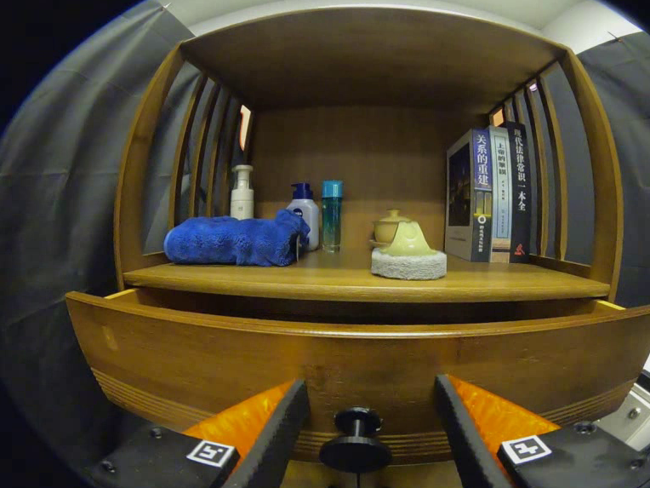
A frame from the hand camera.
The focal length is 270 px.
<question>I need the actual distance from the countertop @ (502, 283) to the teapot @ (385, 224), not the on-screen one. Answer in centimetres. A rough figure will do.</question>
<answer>Approximately 31 centimetres.</answer>
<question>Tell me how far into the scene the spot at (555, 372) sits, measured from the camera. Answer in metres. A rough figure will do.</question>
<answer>Approximately 0.12 metres.</answer>
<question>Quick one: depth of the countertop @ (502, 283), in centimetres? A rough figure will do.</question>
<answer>Approximately 22 centimetres.</answer>
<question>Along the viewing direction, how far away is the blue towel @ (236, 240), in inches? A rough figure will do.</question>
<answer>Approximately 13 inches.</answer>
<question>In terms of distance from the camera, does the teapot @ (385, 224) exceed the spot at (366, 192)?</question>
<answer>No.</answer>
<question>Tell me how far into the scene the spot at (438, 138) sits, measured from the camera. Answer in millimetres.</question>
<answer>Approximately 558 millimetres.</answer>
